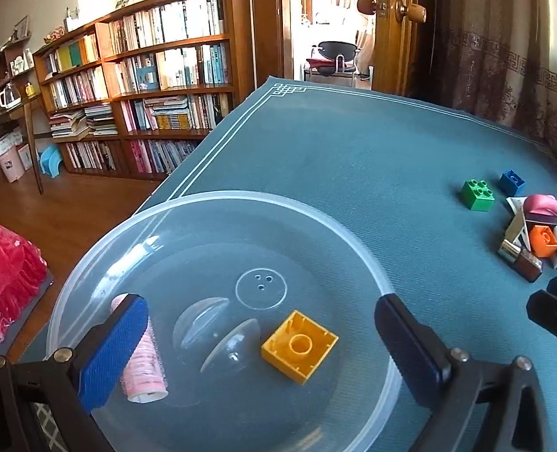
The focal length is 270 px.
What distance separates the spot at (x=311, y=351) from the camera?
About 14 centimeters.
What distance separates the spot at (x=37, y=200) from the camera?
About 145 centimeters.
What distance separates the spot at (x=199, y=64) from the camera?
About 110 centimeters.
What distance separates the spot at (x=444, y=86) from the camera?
About 70 centimeters.
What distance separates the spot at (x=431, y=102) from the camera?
About 84 centimeters.
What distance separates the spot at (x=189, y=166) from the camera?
About 32 centimeters.
